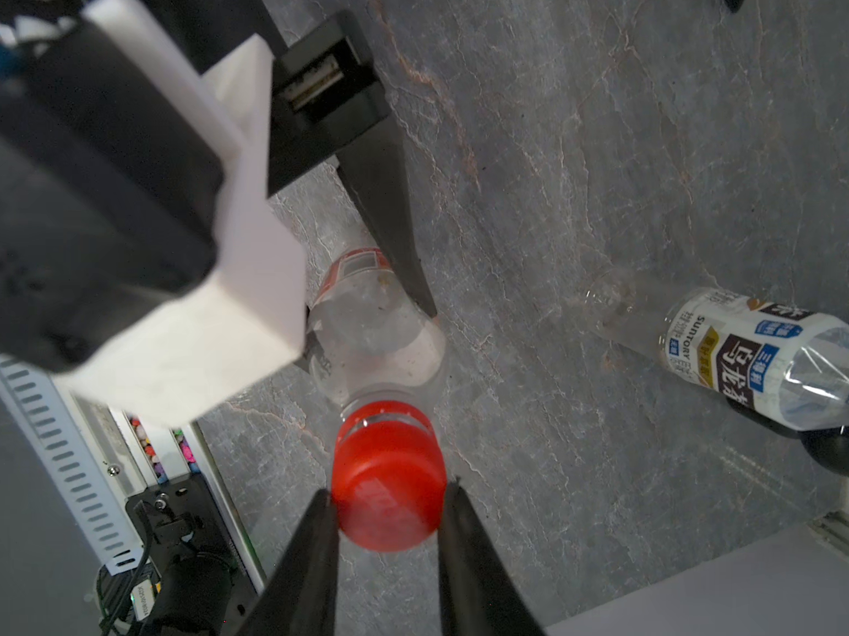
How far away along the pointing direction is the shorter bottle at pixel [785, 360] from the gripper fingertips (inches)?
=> 4.1 in
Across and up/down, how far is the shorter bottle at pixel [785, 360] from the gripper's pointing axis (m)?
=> right 0.214 m, down 0.027 m
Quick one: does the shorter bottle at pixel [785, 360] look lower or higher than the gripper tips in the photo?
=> higher
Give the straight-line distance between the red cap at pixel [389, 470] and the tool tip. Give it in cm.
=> 1.7 cm
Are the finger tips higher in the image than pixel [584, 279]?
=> no
